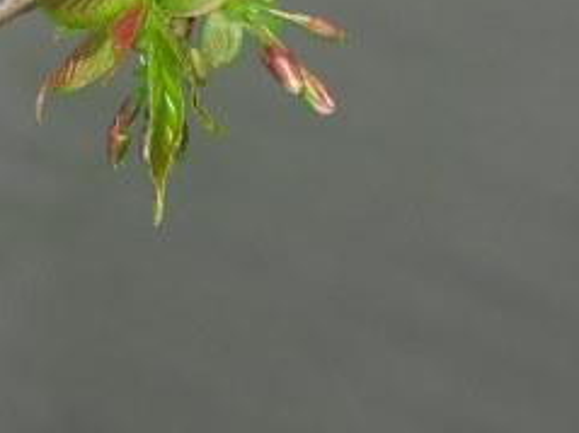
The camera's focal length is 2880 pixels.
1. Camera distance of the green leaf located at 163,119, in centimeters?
The green leaf located at 163,119 appears at a camera distance of 49.3 cm.
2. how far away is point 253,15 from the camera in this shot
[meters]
The estimated depth of point 253,15 from the camera is 0.506 m.
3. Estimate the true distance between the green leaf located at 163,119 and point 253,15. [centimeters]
Straight-line distance, the green leaf located at 163,119 to point 253,15: 2.8 cm.
